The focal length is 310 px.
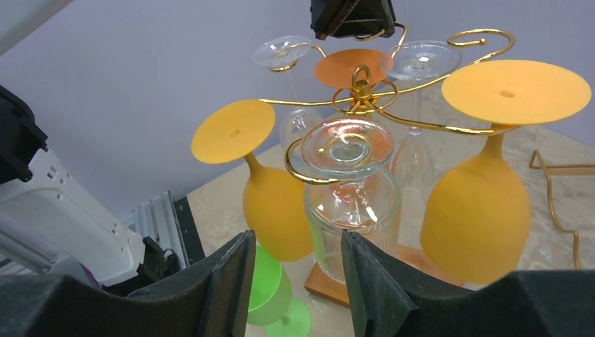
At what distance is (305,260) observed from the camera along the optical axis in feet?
1.75

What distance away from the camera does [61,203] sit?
33.9cm

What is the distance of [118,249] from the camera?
409mm

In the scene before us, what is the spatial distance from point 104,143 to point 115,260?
31.3cm

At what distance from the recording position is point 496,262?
0.23m

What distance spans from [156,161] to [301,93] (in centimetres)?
37.9

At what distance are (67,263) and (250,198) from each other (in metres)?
0.59

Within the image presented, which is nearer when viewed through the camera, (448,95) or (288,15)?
(448,95)

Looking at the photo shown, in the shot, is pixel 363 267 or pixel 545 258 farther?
pixel 545 258

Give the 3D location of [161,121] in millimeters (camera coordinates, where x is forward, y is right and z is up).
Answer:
(645, -302, 106)

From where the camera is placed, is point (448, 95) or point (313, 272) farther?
point (313, 272)

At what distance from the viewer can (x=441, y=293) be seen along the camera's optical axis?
66 mm

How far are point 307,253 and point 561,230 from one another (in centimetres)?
40.3

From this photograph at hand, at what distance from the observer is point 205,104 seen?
66.9cm

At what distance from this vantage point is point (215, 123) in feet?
0.88

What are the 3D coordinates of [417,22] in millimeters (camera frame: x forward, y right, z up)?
(770, 293, 379)

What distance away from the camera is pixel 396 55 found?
0.927 ft
